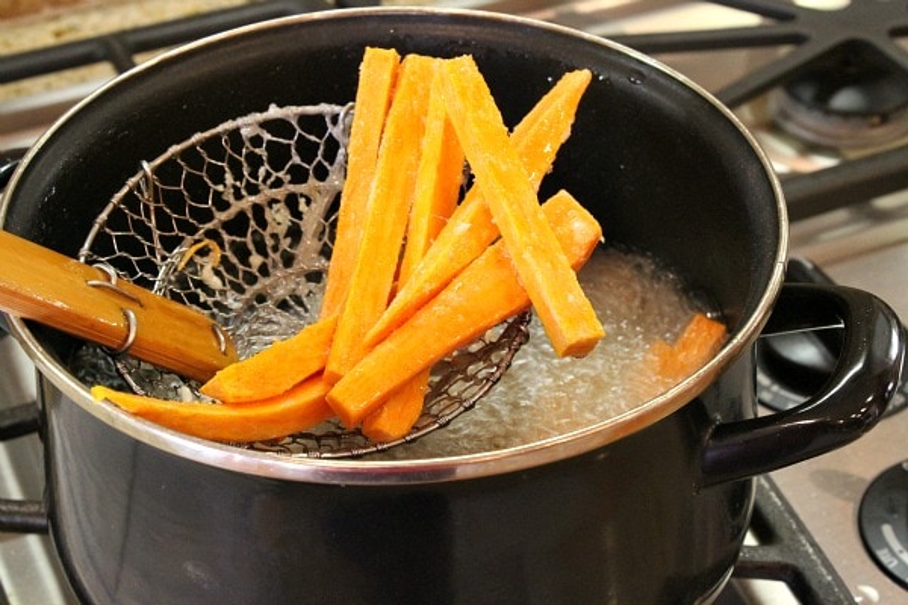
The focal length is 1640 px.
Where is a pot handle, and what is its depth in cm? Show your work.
Pixel: (831, 401)
Edge pixels: (707, 486), (887, 306)
Size in the image = sqrt((887 - 707)^2 + (486 - 306)^2) = 255 px
True size: about 7.4 cm
Depth = focal length * true size / size in the image = 1640 * 7.4 / 255 = 47.6 cm
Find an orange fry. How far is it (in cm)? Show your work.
Pixel: (519, 214)
Edge pixels: (450, 59), (583, 353)
Size in the image = sqrt((583 - 450)^2 + (353 - 59)^2) = 323 px
True size: about 10.1 cm
Depth = focal length * true size / size in the image = 1640 * 10.1 / 323 = 51.3 cm
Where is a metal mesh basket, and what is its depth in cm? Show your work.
Pixel: (261, 256)
Edge pixels: (143, 168), (469, 407)
Size in the image = sqrt((469 - 143)^2 + (407 - 168)^2) = 404 px
True size: about 15.2 cm
Depth = focal length * true size / size in the image = 1640 * 15.2 / 404 = 61.7 cm
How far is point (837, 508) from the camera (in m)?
0.60
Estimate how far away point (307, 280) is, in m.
0.64
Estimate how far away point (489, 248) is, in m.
0.52
